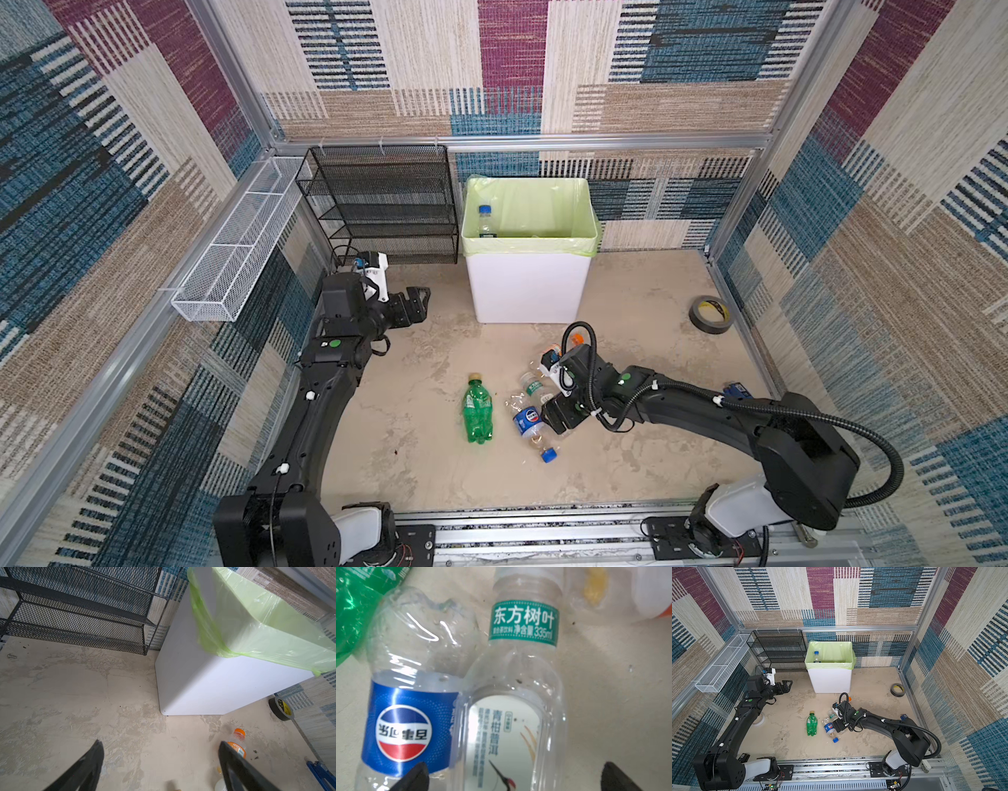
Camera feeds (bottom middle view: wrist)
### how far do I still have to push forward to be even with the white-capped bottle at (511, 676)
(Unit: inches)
0.8

